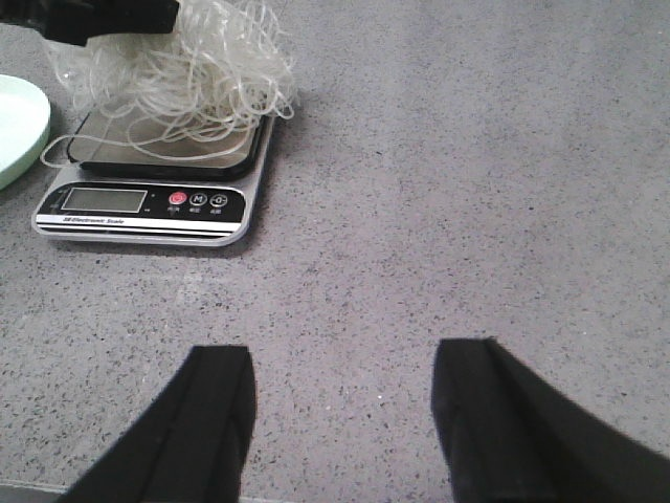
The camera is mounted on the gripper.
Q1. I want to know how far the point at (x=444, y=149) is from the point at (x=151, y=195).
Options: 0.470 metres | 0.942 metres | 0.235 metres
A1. 0.235 metres

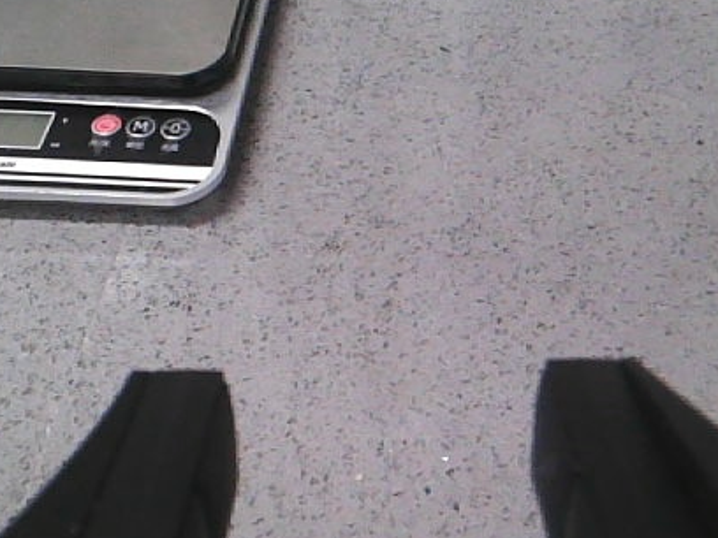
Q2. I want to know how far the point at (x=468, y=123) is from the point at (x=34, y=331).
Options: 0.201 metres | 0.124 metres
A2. 0.201 metres

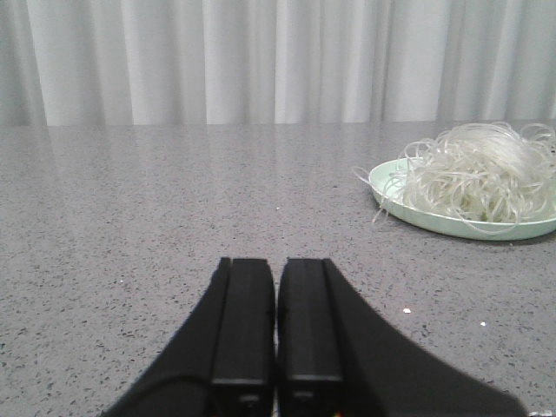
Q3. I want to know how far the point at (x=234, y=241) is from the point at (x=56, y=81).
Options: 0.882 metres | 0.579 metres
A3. 0.579 metres

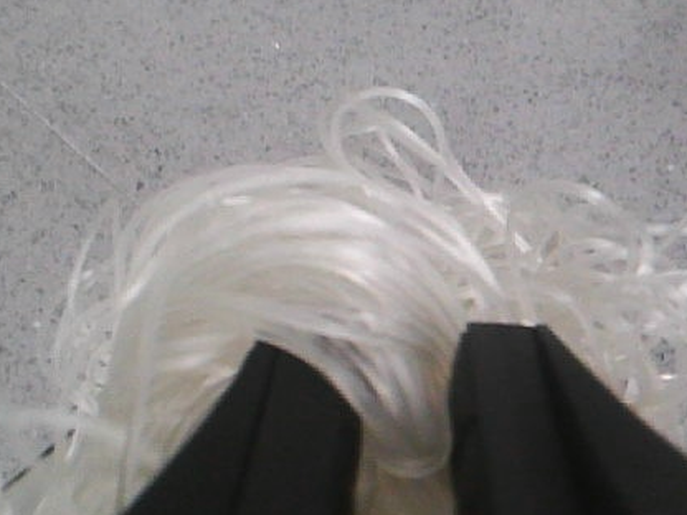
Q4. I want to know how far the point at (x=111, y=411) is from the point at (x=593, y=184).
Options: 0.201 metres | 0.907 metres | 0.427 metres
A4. 0.201 metres

